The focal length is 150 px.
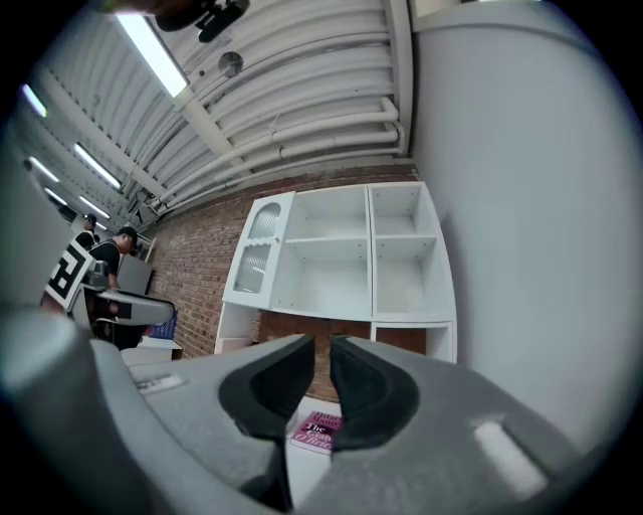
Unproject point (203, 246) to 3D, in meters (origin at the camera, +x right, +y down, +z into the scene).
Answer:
(-1.317, -0.109, 1.425)

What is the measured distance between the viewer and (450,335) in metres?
0.390

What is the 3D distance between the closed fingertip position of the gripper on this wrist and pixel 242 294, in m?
0.672

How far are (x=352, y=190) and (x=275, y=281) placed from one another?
0.614 metres

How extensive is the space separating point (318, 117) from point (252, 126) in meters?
0.739

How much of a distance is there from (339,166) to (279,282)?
1.272 metres

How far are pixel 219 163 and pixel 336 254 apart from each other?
61.64 inches

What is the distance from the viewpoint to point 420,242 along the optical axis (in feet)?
1.935

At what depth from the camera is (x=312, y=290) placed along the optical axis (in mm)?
840

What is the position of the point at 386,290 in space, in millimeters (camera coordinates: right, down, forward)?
(329, 172, 736)

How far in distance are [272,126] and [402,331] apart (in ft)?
5.789

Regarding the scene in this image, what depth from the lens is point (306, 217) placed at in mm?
1004

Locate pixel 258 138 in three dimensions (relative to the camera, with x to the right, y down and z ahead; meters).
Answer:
(-0.713, -1.328, 1.369)

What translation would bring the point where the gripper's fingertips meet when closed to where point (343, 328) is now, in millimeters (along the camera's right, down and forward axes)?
(122, 345, 685)

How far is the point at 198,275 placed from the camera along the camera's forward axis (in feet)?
4.167

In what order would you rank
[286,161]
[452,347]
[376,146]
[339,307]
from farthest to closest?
[286,161] → [376,146] → [339,307] → [452,347]

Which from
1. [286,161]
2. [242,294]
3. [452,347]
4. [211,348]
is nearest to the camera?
[452,347]

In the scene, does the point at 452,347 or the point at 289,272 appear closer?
the point at 452,347

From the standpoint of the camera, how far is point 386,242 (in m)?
0.631

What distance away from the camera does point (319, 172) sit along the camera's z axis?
4.606ft

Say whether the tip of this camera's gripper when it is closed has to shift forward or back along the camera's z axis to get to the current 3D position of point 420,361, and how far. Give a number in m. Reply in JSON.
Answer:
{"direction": "back", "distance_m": 0.048}

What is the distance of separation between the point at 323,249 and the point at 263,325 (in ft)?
2.092

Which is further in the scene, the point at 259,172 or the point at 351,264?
the point at 259,172

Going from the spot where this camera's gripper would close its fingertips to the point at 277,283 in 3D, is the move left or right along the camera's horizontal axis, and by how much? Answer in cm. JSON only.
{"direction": "left", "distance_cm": 19.4}

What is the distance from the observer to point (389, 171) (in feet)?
3.922

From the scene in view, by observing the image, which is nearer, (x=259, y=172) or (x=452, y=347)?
(x=452, y=347)

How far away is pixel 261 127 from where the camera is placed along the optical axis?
1.283 meters
